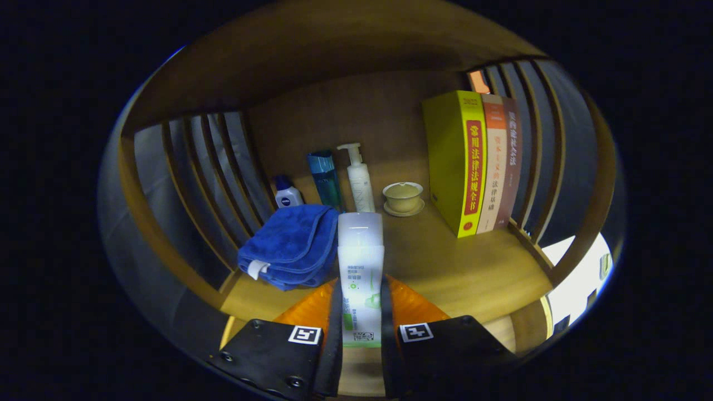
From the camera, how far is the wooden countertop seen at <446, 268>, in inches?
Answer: Approximately 9.3 in
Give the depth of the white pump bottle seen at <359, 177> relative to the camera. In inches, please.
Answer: Approximately 14.7 in
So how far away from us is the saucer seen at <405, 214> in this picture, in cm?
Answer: Approximately 37.0 cm
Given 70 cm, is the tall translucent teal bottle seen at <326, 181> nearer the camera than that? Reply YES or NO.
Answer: YES
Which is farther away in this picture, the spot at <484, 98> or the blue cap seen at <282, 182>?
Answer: The blue cap seen at <282, 182>
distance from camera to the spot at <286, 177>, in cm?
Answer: Approximately 41.0 cm
